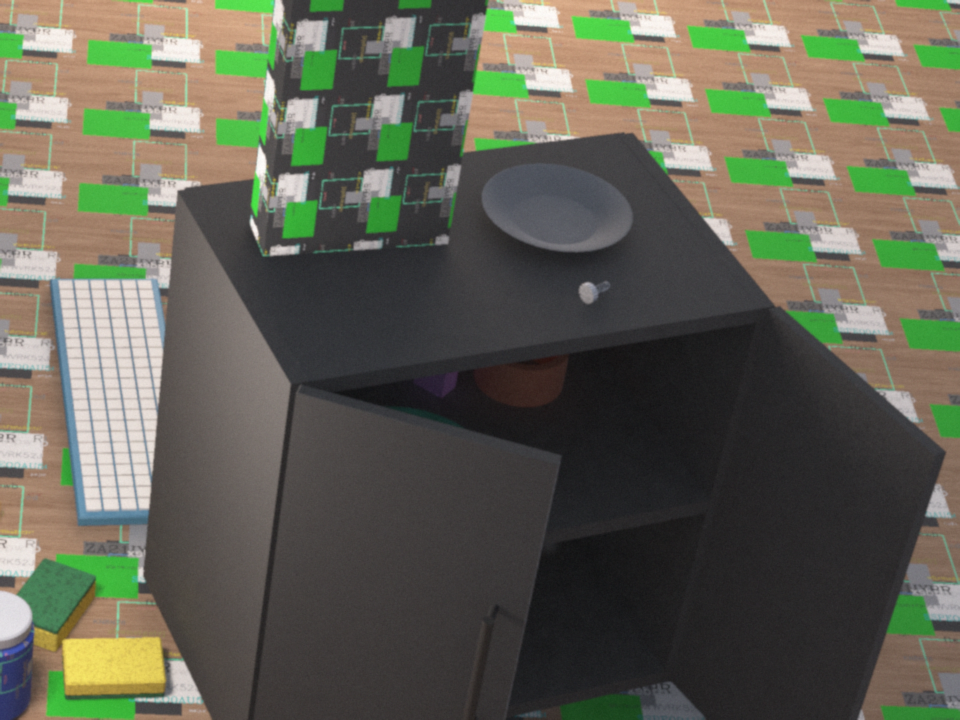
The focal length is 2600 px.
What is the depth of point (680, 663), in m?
2.735
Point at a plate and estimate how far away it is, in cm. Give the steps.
Location: (557, 207)
Edges: (483, 191), (631, 224)
Span in pixels = √((631 - 483)² + (224 - 191)²) = 152 px
True span ≈ 14.6 cm
Distance from the camera = focal length · true span / span in pixels = 2600 · 14.6 / 152 = 249.7 cm
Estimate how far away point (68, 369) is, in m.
3.008
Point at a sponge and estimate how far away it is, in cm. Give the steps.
Location: (56, 600)
Edges: (25, 582), (78, 619)
Span in pixels = √((78 - 25)² + (619 - 582)²) = 65 px
True span ≈ 6.9 cm
Distance from the camera = focal length · true span / span in pixels = 2600 · 6.9 / 65 = 276.0 cm
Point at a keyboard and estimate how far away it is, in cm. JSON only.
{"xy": [110, 392], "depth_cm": 298.1}
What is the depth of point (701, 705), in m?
2.723
